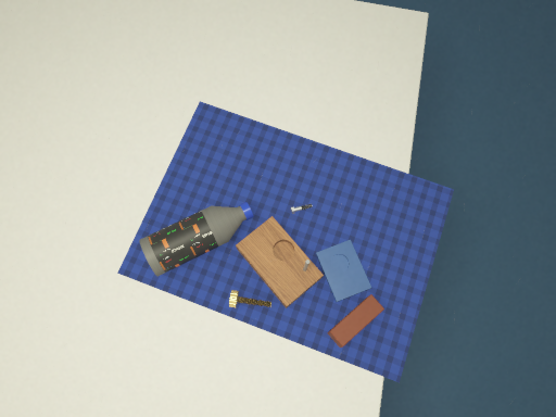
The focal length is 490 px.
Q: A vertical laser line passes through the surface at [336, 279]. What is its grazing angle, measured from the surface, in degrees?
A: Approximately 89 deg.
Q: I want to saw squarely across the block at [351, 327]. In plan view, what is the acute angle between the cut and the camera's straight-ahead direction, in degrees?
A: Approximately 40 deg.
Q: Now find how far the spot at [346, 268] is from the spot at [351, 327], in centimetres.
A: Approximately 10.8 centimeters.
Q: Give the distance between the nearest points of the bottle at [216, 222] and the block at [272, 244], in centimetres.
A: Approximately 1.3 centimeters.
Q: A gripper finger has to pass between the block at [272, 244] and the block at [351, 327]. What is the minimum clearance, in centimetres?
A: Approximately 7.5 centimeters.
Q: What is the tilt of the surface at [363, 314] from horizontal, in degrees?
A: Approximately 0 deg.
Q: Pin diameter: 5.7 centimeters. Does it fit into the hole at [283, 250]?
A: No.
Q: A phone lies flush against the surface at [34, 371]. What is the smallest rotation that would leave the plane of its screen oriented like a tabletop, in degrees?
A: Approximately 0 deg.
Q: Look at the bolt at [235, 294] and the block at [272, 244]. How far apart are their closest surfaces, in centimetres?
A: Approximately 1.2 centimeters.
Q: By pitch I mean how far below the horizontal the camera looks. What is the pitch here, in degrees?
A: Approximately 73 deg.
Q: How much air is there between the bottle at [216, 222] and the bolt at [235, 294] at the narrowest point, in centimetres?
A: Approximately 7.6 centimeters.
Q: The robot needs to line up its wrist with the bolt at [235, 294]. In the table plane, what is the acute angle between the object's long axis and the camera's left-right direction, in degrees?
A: Approximately 9 deg.
